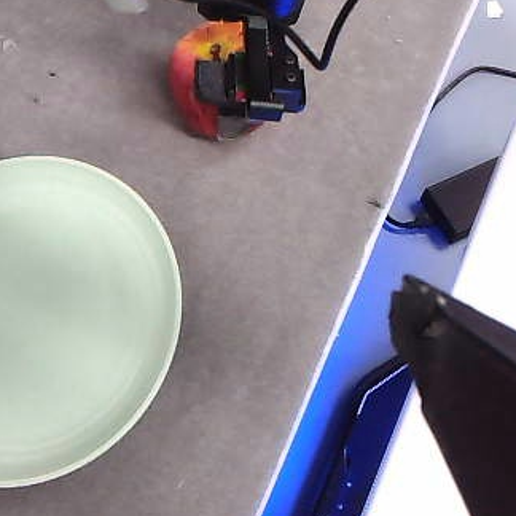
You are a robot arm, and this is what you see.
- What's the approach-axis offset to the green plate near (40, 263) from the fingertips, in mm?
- 305 mm
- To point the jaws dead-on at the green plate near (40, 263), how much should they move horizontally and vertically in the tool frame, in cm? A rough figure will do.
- left: 8 cm, then down: 16 cm
